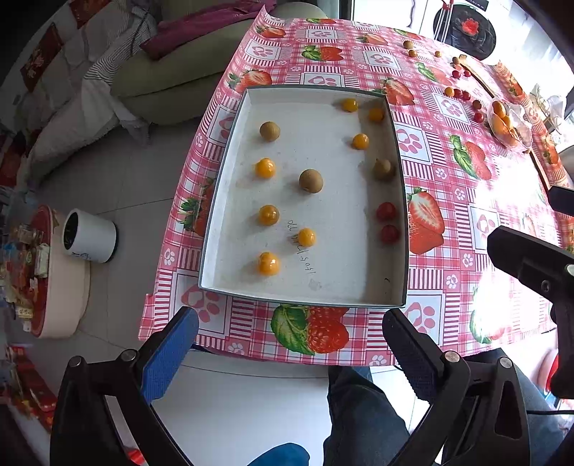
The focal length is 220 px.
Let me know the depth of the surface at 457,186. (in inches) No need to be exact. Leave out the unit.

9

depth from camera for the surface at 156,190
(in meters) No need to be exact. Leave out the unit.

0.94

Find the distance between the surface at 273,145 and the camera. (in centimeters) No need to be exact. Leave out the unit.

27

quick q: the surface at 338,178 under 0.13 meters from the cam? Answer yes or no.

No.

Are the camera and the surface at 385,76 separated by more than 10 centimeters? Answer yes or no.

Yes.

